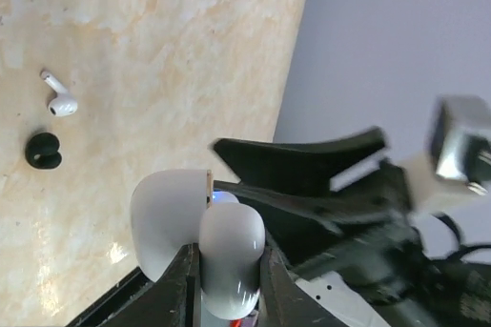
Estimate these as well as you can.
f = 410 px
The tiny black earbud at pixel (44,156) is approximately 2.0 cm in width.
A string stretched from the white earbud at pixel (63,104) to the tiny black earbud at pixel (44,156) would measure 3.8 cm.
The camera is separated from the white earbud at pixel (63,104) by 27.8 cm.
